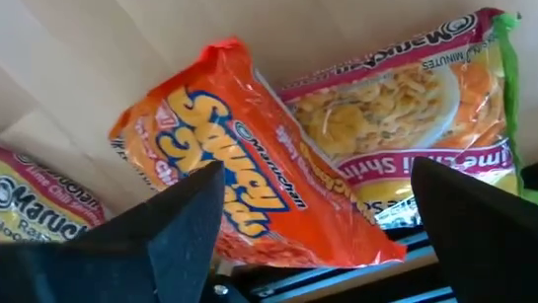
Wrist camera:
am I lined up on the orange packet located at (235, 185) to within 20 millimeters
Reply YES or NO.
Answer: NO
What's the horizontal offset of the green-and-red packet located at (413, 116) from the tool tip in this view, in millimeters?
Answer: The horizontal offset in the image from the tool tip to the green-and-red packet located at (413, 116) is 47 millimeters to the right.
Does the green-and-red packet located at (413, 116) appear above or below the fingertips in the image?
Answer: In the image, the green-and-red packet located at (413, 116) is above the fingertips.
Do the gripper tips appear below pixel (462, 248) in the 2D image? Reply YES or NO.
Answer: NO.
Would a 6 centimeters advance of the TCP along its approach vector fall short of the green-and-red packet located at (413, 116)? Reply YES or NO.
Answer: NO
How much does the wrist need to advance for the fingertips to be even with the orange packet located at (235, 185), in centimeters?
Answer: Along the tool axis, the orange packet located at (235, 185) sits beyond the tool tip by 3.9 centimeters.
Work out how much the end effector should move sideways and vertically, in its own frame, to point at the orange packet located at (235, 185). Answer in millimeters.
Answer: Aligning the claw with the orange packet located at (235, 185) in the tool frame takes 34 millimeters to the left and 26 millimeters down.
